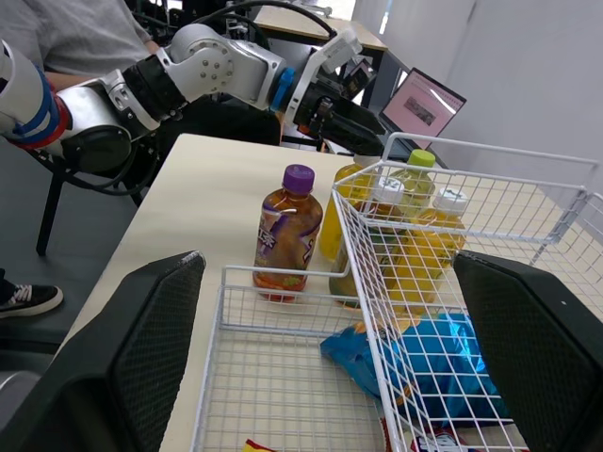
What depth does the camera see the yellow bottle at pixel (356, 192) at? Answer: around 35.5 centimeters
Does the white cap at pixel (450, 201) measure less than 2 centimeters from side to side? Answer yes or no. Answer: no
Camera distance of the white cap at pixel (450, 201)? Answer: around 35.6 centimeters
